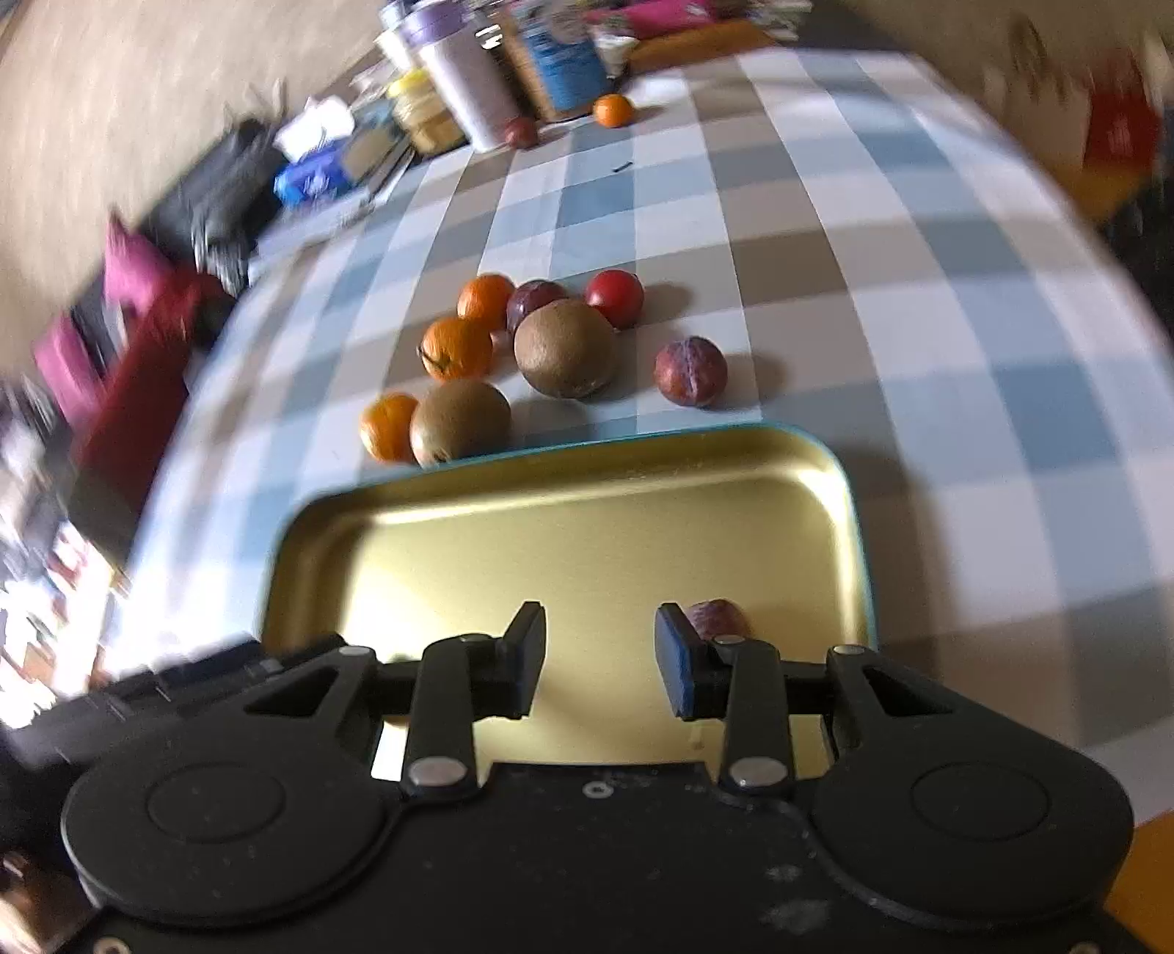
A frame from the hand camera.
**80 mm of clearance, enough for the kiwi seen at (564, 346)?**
Yes.

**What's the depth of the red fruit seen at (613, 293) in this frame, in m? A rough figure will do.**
Measured from the camera, the red fruit seen at (613, 293) is 0.30 m away.

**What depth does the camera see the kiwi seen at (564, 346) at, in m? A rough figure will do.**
From the viewpoint of this photo, the kiwi seen at (564, 346) is 0.27 m away.

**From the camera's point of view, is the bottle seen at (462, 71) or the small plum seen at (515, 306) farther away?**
Checking the small plum seen at (515, 306) against the bottle seen at (462, 71), the farther from the camera turns out to be the bottle.

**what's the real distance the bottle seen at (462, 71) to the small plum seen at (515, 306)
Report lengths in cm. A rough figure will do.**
The direct distance between the bottle seen at (462, 71) and the small plum seen at (515, 306) works out to 35 cm.

